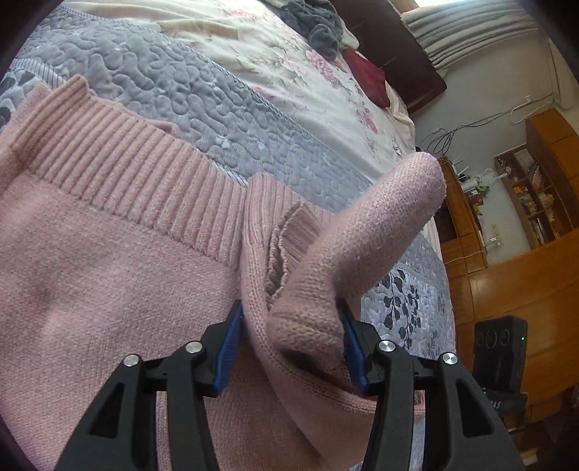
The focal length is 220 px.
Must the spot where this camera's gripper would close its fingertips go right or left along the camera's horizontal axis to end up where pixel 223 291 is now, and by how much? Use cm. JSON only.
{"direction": "left", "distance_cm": 3.9}

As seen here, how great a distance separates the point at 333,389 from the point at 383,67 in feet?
5.598

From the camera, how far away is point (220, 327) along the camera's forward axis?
0.090 meters

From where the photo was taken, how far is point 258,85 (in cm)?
27.2

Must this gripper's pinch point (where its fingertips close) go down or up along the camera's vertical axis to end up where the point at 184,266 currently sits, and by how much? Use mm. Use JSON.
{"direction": "up", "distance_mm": 24}

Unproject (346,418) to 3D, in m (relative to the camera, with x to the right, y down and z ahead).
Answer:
(0.031, 0.095, 0.093)

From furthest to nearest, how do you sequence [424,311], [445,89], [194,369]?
[445,89] > [424,311] > [194,369]

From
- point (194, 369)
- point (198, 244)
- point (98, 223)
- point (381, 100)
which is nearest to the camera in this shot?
point (194, 369)

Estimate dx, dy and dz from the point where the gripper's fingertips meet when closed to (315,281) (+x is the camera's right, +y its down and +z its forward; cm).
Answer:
(1.2, -1.9, -3.1)

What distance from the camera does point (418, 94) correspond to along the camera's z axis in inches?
45.91

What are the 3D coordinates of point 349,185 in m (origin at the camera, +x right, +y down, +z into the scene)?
(0.104, -0.106, 0.366)

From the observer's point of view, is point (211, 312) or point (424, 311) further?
point (424, 311)

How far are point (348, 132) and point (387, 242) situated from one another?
448 millimetres

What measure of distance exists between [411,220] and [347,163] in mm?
324

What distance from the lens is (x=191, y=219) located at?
127 mm

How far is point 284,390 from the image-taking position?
97 mm

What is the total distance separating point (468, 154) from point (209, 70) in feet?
8.123

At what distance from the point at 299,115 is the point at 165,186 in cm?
28.8

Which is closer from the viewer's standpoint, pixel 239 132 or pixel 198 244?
pixel 198 244

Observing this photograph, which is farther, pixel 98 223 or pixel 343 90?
pixel 343 90

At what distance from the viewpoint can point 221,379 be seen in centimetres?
6.6

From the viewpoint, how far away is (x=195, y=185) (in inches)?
5.27

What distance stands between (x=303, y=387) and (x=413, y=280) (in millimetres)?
405

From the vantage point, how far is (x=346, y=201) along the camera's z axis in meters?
0.339

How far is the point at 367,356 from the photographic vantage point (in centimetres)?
7.2

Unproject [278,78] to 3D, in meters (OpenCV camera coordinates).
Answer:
(-0.018, -0.291, 0.304)

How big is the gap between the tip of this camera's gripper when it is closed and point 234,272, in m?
0.040
